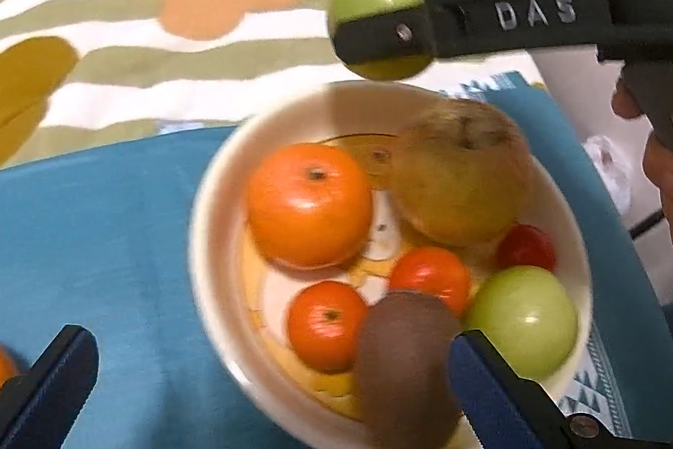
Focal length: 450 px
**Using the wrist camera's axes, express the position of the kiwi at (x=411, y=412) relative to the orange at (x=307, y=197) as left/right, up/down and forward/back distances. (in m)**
0.033m to the right, 0.072m down, 0.046m back

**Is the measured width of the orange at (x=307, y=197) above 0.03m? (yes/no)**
Yes

